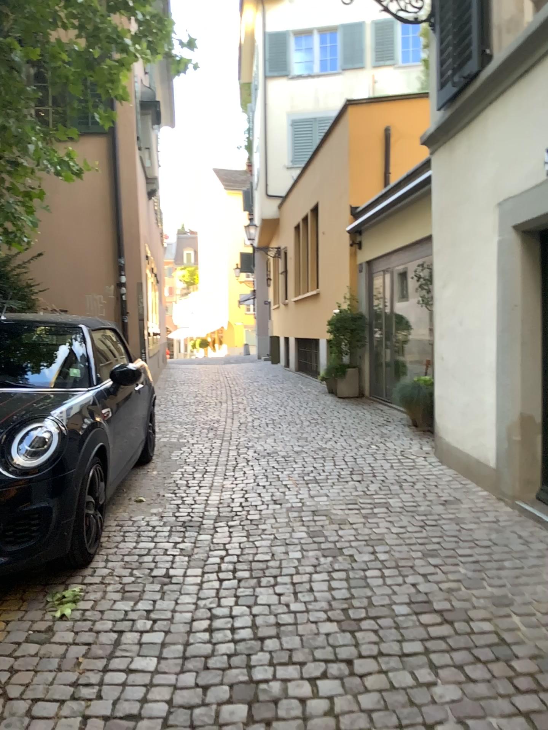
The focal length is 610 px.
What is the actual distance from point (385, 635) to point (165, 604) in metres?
1.06

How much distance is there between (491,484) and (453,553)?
1171 mm

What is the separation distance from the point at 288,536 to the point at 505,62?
10.8 ft

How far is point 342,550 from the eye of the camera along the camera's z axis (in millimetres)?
3500

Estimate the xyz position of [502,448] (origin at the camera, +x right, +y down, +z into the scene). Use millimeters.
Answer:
(1576, 624, 4156)

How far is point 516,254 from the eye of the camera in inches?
158

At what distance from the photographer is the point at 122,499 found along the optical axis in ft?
14.9

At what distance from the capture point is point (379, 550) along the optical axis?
3.48 meters

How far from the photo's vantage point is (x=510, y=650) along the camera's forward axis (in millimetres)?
2367

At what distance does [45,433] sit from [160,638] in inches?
45.1

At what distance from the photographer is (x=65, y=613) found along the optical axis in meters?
2.80

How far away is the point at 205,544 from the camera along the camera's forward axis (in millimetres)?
3678

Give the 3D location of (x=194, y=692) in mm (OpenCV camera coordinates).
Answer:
(-287, 1226, 2207)

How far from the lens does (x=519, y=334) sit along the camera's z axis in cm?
402

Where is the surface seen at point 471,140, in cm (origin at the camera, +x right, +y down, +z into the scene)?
(152, -166, 463)

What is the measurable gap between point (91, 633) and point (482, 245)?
11.7 ft

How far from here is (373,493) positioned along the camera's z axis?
4.60 metres

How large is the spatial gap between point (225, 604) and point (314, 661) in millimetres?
654
